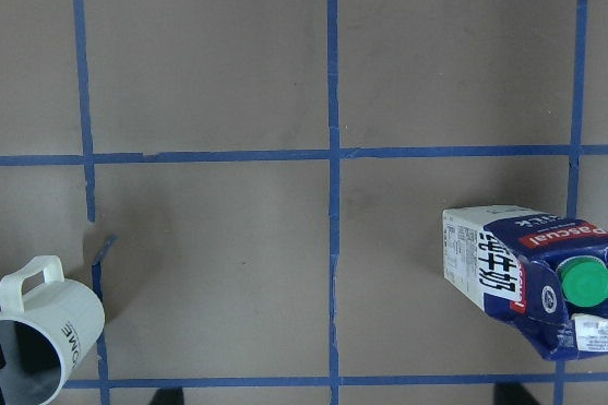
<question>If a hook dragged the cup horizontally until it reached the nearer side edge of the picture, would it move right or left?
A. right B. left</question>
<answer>B</answer>
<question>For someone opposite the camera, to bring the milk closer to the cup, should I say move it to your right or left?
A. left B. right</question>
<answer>B</answer>
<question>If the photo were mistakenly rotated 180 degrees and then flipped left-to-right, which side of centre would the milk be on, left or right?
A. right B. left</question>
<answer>A</answer>
